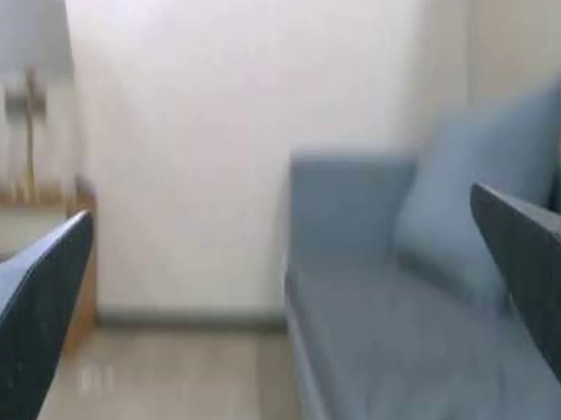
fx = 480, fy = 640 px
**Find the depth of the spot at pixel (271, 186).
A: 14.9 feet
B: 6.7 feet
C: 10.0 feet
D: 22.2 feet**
B: 6.7 feet

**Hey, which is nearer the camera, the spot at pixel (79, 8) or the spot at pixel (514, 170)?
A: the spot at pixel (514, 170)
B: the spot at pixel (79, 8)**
A: the spot at pixel (514, 170)

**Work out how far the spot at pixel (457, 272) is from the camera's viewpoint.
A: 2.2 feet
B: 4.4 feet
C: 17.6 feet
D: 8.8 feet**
B: 4.4 feet

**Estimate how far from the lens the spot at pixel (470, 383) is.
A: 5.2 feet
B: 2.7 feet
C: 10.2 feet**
B: 2.7 feet

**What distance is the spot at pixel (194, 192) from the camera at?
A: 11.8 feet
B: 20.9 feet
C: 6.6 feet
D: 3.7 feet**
C: 6.6 feet

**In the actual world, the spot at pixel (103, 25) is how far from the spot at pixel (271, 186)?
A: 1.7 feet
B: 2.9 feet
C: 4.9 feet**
B: 2.9 feet

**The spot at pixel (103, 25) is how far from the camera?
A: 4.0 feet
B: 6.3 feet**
B: 6.3 feet

